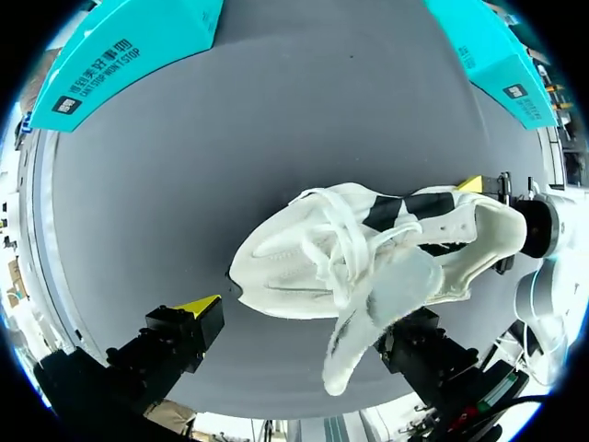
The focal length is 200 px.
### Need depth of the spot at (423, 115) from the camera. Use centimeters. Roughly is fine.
About 17 cm from the camera.

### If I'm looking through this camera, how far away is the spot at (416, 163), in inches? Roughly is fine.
Depth: 7 in.

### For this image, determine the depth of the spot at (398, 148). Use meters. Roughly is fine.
About 0.18 m.

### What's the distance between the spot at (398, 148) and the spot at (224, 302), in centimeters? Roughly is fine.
26 cm

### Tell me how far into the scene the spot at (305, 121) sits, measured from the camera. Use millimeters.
173 mm or so.

